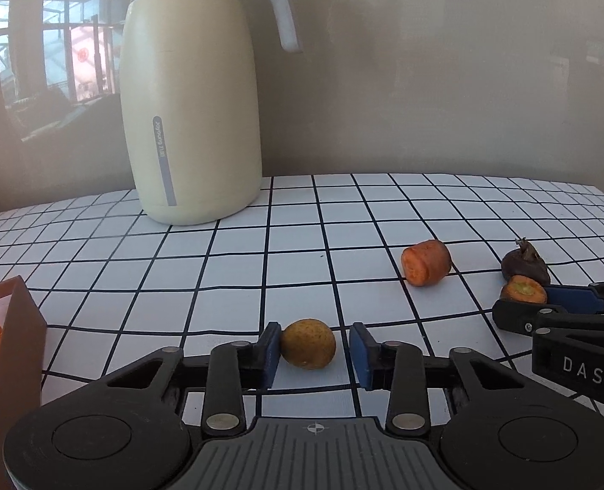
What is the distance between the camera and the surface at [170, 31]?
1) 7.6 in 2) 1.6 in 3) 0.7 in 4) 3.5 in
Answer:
1
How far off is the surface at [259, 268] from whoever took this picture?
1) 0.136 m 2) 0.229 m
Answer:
2
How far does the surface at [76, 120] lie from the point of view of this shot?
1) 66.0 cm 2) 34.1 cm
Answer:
2
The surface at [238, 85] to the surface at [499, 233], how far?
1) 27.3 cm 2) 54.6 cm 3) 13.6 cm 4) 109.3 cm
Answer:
1
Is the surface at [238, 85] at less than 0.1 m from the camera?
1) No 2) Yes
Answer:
1
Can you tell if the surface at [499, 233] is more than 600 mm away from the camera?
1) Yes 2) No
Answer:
2
